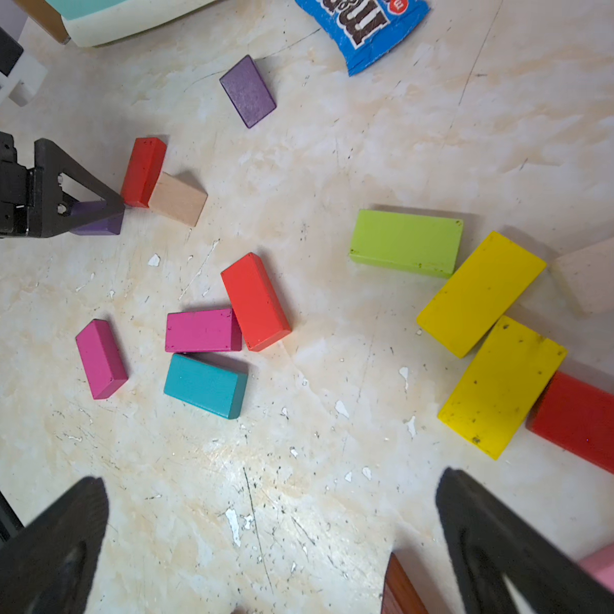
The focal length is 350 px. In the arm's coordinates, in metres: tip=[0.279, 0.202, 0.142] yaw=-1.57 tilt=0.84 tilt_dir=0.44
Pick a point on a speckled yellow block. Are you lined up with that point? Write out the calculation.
Speckled yellow block: pixel (501, 387)
Where the gripper would land, going straight down: (364, 443)
Error right in the picture ≈ 0.072 m
Error up in the picture ≈ 0.030 m
Picture right, in the arm's axes = (cos(yaw), sin(yaw)) = (cos(-1.57), sin(-1.57)) = (0.001, -1.000)
Picture up, in the arm's axes = (-sin(yaw), cos(yaw)) = (1.000, 0.001)
Move = error right × picture right + error up × picture up = 0.072 × (0.001, -1.000) + 0.030 × (1.000, 0.001) = (0.030, -0.072) m
Goal = tip + move = (0.279, 0.202) + (0.030, -0.072) = (0.309, 0.130) m
Distance to move = √(0.030² + (-0.072)²) = 0.078 m
Lined up (within 0.02 m)? 0.078 ≥ 0.02, so no
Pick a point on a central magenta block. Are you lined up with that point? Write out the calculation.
Central magenta block: pixel (201, 330)
Where the gripper would land, going straight down: (364, 443)
Error right in the picture ≈ -0.112 m
Error up in the picture ≈ 0.069 m
Picture right, in the arm's axes = (cos(yaw), sin(yaw)) = (cos(-1.57), sin(-1.57)) = (0.001, -1.000)
Picture up, in the arm's axes = (-sin(yaw), cos(yaw)) = (1.000, 0.001)
Move = error right × picture right + error up × picture up = -0.112 × (0.001, -1.000) + 0.069 × (1.000, 0.001) = (0.069, 0.112) m
Goal = tip + move = (0.279, 0.202) + (0.069, 0.112) = (0.348, 0.314) m
Distance to move = √(0.069² + 0.112²) = 0.132 m
Lined up (within 0.02 m)? 0.132 ≥ 0.02, so no
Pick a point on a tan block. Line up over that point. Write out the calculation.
Tan block: pixel (178, 198)
Where the gripper would land, going straight down: (364, 443)
Error right in the picture ≈ -0.138 m
Error up in the picture ≈ 0.174 m
Picture right, in the arm's axes = (cos(yaw), sin(yaw)) = (cos(-1.57), sin(-1.57)) = (0.001, -1.000)
Picture up, in the arm's axes = (-sin(yaw), cos(yaw)) = (1.000, 0.001)
Move = error right × picture right + error up × picture up = -0.138 × (0.001, -1.000) + 0.174 × (1.000, 0.001) = (0.174, 0.138) m
Goal = tip + move = (0.279, 0.202) + (0.174, 0.138) = (0.453, 0.340) m
Distance to move = √(0.174² + 0.138²) = 0.222 m
Lined up before the move (within 0.02 m)? 0.222 ≥ 0.02, so no
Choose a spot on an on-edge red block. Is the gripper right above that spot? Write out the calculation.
On-edge red block: pixel (142, 170)
Where the gripper would land, going straight down: (364, 443)
Error right in the picture ≈ -0.184 m
Error up in the picture ≈ 0.212 m
Picture right, in the arm's axes = (cos(yaw), sin(yaw)) = (cos(-1.57), sin(-1.57)) = (0.001, -1.000)
Picture up, in the arm's axes = (-sin(yaw), cos(yaw)) = (1.000, 0.001)
Move = error right × picture right + error up × picture up = -0.184 × (0.001, -1.000) + 0.212 × (1.000, 0.001) = (0.212, 0.184) m
Goal = tip + move = (0.279, 0.202) + (0.212, 0.184) = (0.491, 0.386) m
Distance to move = √(0.212² + 0.184²) = 0.281 m
Lined up (within 0.02 m)? 0.281 ≥ 0.02, so no
